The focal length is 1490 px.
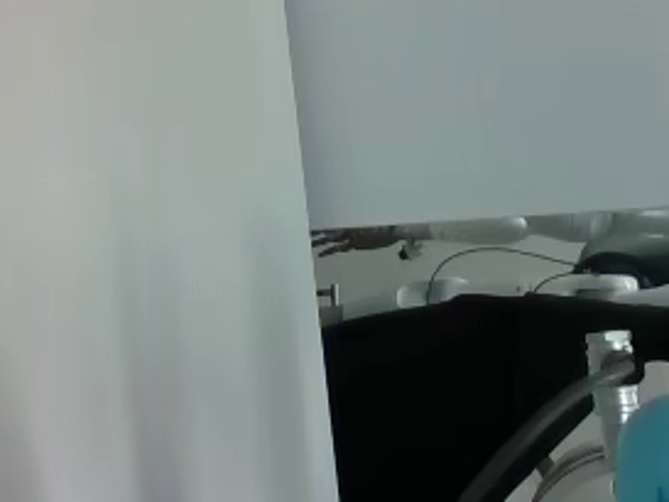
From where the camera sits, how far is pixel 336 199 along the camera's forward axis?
80.1cm

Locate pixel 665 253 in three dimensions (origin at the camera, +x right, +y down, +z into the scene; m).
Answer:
(0.454, 0.003, 2.056)

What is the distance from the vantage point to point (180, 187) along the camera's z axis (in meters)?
0.607

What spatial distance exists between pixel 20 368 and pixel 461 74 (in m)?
0.369

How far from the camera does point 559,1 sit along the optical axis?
75.3cm

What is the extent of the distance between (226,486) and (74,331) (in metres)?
0.159

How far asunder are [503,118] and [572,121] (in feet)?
0.115

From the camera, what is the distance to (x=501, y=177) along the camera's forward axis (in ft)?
2.556

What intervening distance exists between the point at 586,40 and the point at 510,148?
0.221ft

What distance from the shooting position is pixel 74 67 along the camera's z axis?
518 mm

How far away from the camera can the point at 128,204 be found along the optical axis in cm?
55.5

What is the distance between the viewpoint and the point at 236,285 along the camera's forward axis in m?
0.666

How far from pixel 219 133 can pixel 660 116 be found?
23.6 centimetres

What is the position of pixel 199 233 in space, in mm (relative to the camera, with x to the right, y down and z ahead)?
(-57, -7, 625)

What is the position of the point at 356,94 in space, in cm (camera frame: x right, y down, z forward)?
(1.2, -8.3, 78.6)

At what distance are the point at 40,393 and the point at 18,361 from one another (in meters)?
0.018

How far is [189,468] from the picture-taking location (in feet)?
1.967

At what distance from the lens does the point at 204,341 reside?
624mm
